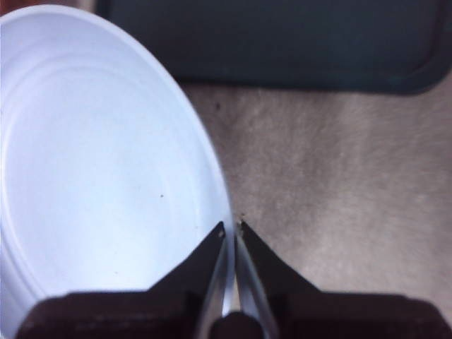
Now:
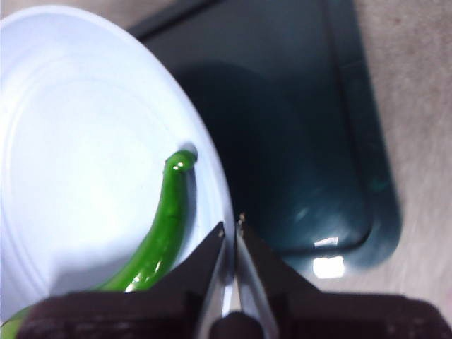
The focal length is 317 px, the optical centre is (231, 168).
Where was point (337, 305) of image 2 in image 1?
on the gripper
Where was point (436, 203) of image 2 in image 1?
out of view
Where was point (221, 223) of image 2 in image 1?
on the gripper
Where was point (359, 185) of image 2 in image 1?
[427, 34]
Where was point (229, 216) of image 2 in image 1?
moved
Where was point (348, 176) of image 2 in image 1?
[420, 26]
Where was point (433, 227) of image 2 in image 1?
out of view
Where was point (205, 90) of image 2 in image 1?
out of view
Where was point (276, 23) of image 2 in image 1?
out of view
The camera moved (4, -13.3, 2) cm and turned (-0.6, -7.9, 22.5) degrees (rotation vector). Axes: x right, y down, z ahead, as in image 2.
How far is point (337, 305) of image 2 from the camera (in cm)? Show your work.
Match in image 1: it moves with the camera, so can't triangulate
Depth ≈ 5.6 cm
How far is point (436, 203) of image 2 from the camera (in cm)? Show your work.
Match in image 1: out of view, so can't triangulate
Depth ≈ 14.3 cm
